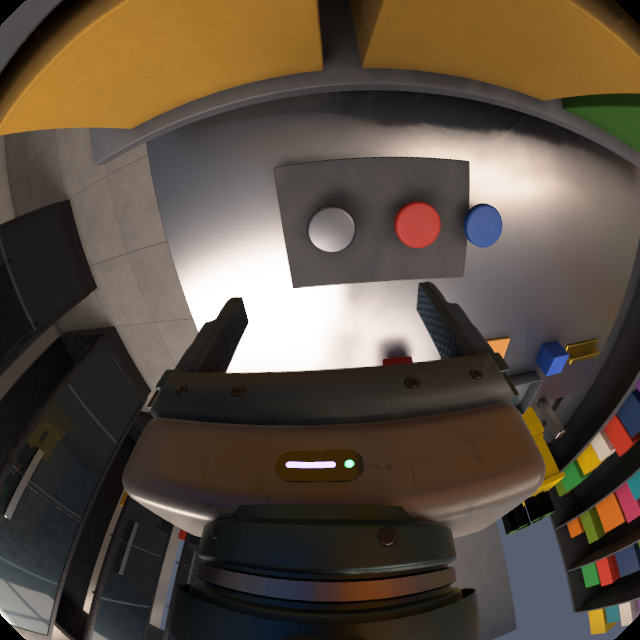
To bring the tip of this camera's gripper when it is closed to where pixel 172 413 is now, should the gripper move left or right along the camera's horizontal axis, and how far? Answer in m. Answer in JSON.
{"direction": "left", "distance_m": 0.051}

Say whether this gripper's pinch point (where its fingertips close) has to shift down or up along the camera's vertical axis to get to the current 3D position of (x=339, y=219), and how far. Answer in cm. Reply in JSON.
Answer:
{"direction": "up", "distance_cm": 9.8}

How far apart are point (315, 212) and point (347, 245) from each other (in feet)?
0.170

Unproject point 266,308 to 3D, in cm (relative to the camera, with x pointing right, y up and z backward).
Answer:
(-7.9, 1.7, -38.3)

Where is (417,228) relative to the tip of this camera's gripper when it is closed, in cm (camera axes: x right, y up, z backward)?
(10.4, 9.2, -10.7)

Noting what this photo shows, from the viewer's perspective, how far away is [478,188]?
272mm

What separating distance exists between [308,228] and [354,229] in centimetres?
5.1

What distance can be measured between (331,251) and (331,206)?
0.052m

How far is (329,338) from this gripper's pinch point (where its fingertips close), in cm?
24.7

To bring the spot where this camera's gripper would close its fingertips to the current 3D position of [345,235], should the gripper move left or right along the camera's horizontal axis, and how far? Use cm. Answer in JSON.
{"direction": "right", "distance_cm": 2.2}

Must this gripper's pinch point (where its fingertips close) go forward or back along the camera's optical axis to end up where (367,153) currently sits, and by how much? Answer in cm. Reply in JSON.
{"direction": "forward", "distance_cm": 10.1}

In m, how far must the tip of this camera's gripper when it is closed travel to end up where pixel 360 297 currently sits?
0.211

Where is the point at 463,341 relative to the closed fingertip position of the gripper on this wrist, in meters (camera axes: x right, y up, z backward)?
(0.055, -0.020, 0.063)

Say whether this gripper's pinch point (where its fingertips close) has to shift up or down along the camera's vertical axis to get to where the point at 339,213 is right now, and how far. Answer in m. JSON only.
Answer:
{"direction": "up", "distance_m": 0.104}

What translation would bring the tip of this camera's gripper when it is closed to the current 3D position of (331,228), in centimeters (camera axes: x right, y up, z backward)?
(0.6, 8.9, -11.3)

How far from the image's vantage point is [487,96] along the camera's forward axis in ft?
0.443

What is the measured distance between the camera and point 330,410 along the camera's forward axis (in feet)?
0.212

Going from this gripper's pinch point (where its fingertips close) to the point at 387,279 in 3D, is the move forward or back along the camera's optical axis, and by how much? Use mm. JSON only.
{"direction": "forward", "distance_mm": 172}

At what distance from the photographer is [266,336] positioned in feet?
1.345

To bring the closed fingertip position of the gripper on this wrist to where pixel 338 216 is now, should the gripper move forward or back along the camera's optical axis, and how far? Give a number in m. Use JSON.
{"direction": "forward", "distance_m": 0.105}
